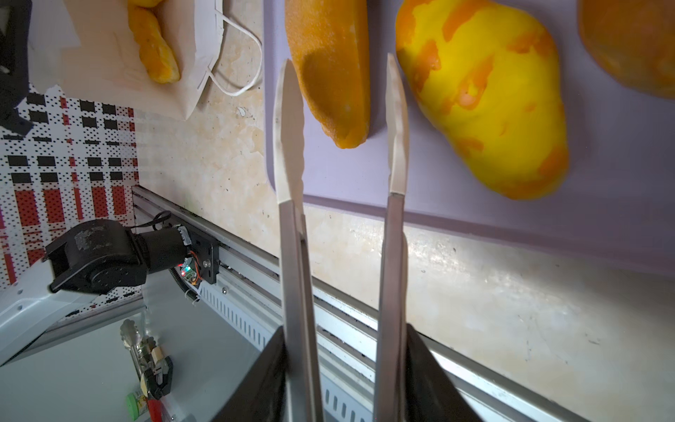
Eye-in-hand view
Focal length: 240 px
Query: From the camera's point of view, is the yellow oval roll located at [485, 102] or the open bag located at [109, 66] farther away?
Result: The open bag, I'd say.
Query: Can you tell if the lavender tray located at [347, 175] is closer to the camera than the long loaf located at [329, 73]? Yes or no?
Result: no
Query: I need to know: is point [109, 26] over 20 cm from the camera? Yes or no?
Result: yes
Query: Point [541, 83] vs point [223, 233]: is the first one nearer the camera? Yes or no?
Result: yes
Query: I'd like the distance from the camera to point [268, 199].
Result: It's roughly 28.1 cm from the lens.
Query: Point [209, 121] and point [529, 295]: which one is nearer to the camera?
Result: point [529, 295]
